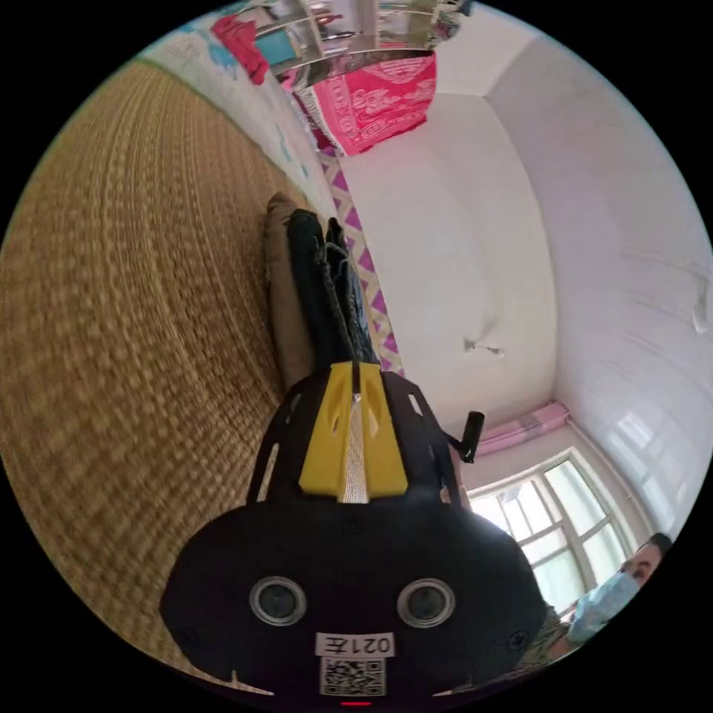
**How much farther away does point (501,408) sit than point (497,324) in feet? Number only.**
1.4

**Looking at this photo, is point (480,316) or point (376,187) farther from where the picture was taken?**
point (480,316)

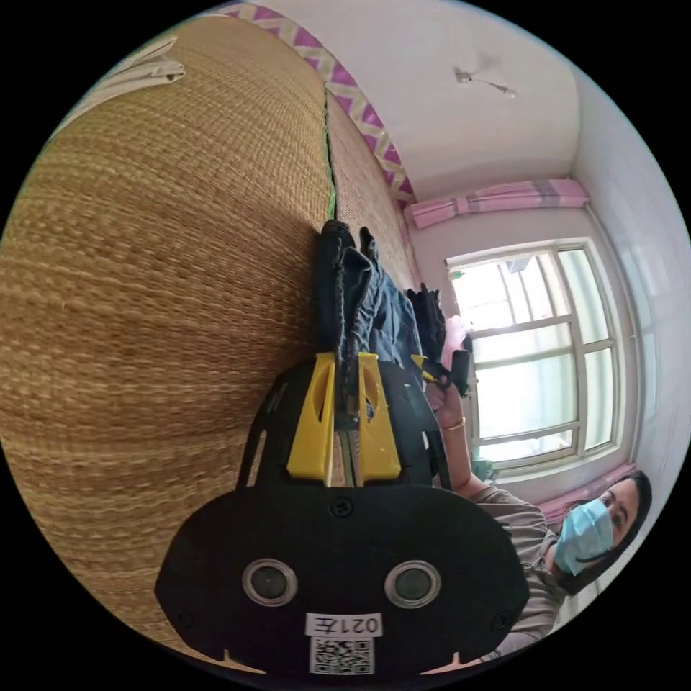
**How much farther away does point (304,229) sit than point (271,515) in feet? Number only.**
0.6

**Looking at this photo, is point (496,461) or point (229,378) farther from where the picture was taken?**
point (496,461)

